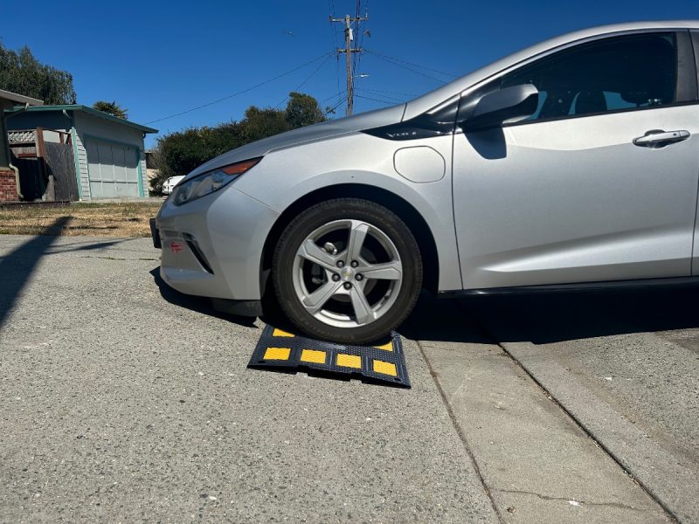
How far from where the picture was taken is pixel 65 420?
1851 mm

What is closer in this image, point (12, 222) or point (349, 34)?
point (12, 222)

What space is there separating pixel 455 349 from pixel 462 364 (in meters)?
0.23

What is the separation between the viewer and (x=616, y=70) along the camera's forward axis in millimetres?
2893

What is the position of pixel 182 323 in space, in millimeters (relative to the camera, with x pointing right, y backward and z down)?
(-955, -2943, 352)

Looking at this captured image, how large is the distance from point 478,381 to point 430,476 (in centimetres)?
93

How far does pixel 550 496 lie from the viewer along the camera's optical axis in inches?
65.0

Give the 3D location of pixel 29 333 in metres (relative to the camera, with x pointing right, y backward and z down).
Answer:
(-1.63, -2.62, 0.36)

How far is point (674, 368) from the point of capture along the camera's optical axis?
2709 mm

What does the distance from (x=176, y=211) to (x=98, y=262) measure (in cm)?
197

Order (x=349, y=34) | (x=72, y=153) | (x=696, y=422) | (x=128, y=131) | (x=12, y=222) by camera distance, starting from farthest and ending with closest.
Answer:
(x=349, y=34) > (x=128, y=131) > (x=72, y=153) > (x=12, y=222) > (x=696, y=422)

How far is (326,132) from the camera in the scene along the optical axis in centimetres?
283

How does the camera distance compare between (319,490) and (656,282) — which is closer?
(319,490)

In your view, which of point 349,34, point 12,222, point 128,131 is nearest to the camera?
point 12,222

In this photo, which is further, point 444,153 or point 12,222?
point 12,222

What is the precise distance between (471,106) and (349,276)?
43.0 inches

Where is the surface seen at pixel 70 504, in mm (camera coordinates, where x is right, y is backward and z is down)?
(-784, -1447, 681)

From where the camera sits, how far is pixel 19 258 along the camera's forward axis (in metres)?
4.50

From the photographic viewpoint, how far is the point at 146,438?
1785 mm

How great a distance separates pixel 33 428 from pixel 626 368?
9.01 ft

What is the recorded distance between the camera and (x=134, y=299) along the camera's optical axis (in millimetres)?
3318

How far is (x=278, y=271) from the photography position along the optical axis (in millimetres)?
2691

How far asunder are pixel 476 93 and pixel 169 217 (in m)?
1.84
